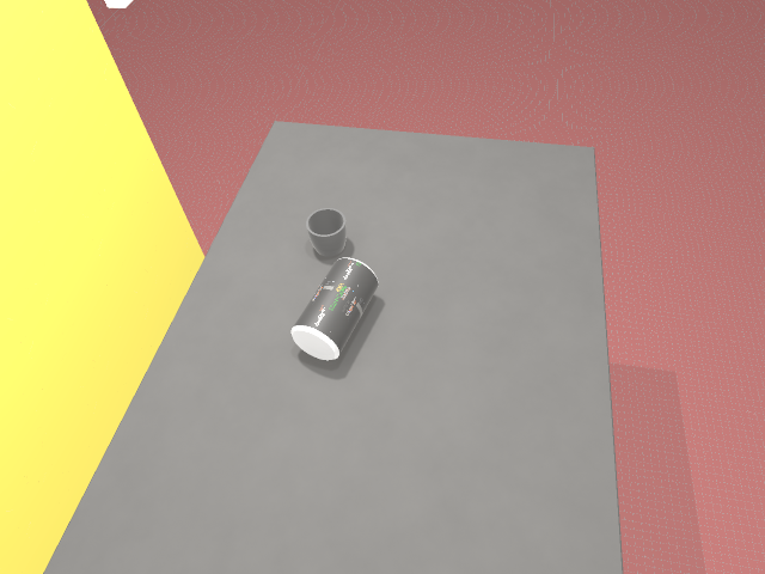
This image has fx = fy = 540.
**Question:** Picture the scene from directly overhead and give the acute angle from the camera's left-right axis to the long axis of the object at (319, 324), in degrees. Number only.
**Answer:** 66

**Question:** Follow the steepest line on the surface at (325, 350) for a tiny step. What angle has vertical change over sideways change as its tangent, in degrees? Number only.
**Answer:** 89

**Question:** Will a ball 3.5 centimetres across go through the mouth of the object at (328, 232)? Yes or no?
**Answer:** Yes.

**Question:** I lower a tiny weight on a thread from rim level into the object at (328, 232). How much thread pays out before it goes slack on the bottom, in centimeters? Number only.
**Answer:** 4.6

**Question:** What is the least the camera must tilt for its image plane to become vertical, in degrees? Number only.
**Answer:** 52

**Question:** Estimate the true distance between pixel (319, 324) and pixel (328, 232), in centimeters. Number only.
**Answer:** 21.2

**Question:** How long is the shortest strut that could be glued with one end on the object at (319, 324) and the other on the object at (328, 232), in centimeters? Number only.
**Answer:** 4.4

